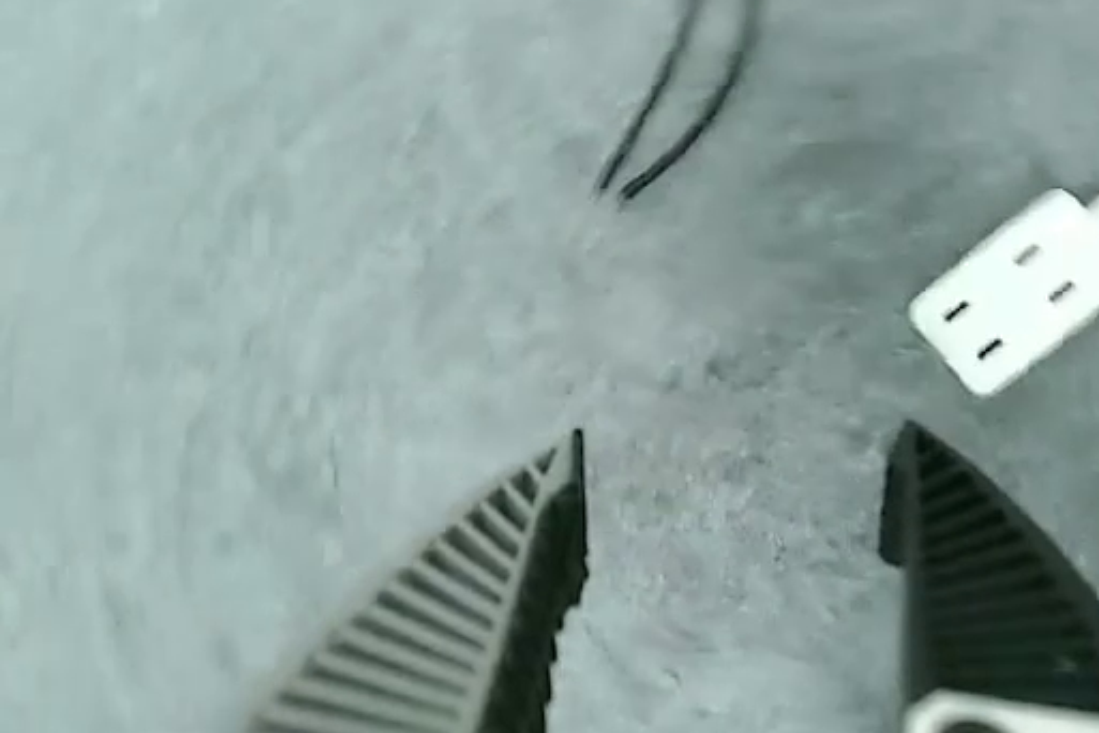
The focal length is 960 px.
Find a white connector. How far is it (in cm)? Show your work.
Location: (1044, 275)
Opposite edges: (992, 236), (1073, 333)
Apparent span = √((1073 − 992)² + (333 − 236)²) = 126 px
Real span ≈ 3.2 cm
Depth = focal length × real span / apparent span = 960 × 3.2 / 126 = 24.4 cm
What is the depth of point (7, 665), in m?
0.308
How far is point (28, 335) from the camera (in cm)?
32.8
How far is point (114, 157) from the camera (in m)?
0.331
